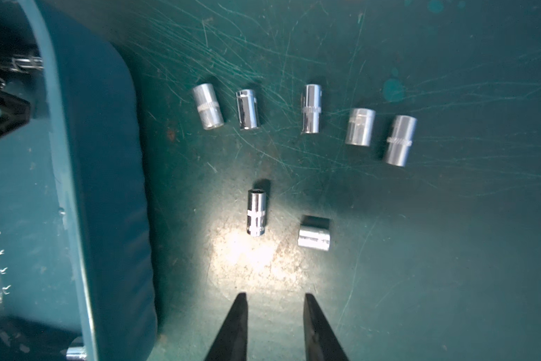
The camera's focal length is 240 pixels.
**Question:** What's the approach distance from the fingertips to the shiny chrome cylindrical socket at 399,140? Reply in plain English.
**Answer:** 6.4cm from the fingertips.

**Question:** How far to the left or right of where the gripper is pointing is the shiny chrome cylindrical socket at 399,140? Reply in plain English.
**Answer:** It comes to 7.1cm to the right.

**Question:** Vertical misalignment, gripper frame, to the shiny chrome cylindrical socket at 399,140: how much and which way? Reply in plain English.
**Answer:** Moving 4.9cm up aligns it.

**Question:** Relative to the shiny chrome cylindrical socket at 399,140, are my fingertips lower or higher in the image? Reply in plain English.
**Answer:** In the image, the fingertips appear lower than the shiny chrome cylindrical socket at 399,140.

